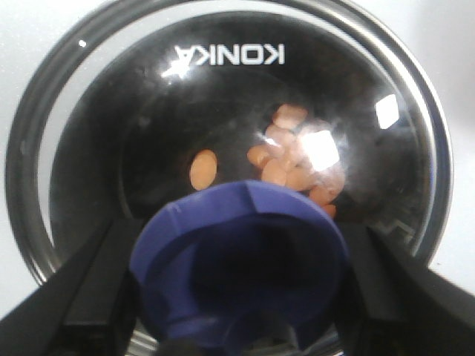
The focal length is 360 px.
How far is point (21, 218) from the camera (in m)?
0.170
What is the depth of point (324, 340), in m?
0.171
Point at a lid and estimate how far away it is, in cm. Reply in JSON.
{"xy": [157, 87], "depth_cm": 19.7}
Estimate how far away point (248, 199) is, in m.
0.081
